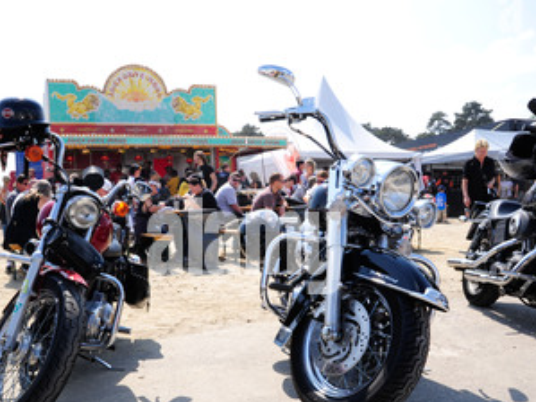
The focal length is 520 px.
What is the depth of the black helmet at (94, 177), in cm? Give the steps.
Endpoints: (95, 165), (95, 191)
Physical span ≈ 17.2 cm
Span in pixels = 191 - 165 = 26 px
Distance = focal length · physical span / span in pixels = 520 · 17.2 / 26 = 344.0 cm
